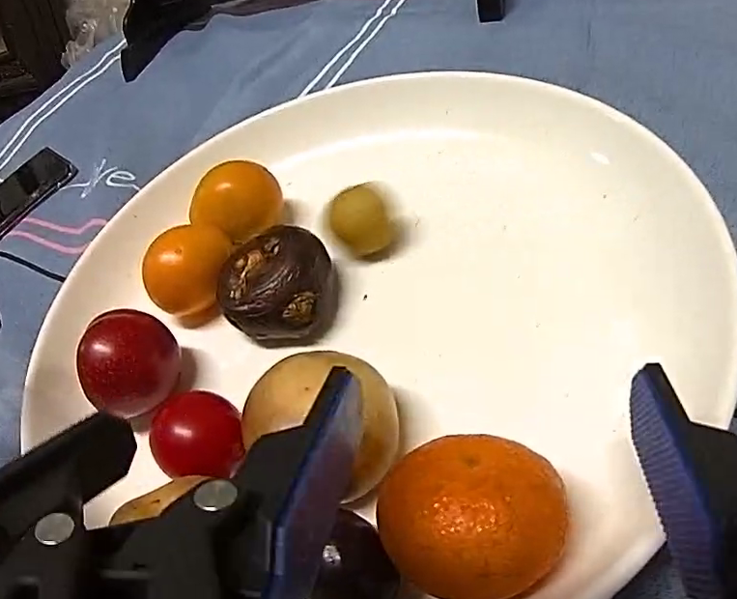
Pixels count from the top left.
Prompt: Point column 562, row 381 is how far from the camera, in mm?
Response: Roughly 173 mm from the viewpoint.

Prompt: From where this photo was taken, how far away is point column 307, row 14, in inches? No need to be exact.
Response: Close to 18 in.

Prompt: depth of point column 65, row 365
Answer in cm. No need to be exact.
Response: Roughly 22 cm from the viewpoint.

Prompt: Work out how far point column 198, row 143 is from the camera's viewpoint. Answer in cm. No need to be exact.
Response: 35 cm.

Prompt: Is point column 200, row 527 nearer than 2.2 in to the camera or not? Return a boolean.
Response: false

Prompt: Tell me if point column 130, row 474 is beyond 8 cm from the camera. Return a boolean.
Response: true

